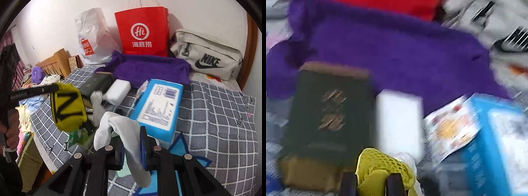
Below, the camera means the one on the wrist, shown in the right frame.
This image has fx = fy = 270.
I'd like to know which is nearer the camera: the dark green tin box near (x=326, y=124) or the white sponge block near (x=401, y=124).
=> The dark green tin box is the nearer one.
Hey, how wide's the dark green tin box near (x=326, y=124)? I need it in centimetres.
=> Around 7.7 centimetres, I'd say.
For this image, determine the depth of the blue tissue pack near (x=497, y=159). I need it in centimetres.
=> Looks like 27.0 centimetres.
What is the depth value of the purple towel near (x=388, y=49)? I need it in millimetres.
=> The depth is 439 millimetres.
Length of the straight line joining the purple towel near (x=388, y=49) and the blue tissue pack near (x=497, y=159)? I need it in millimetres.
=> roughly 255 millimetres
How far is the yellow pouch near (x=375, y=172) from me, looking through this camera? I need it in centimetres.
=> About 12.1 centimetres from the camera.
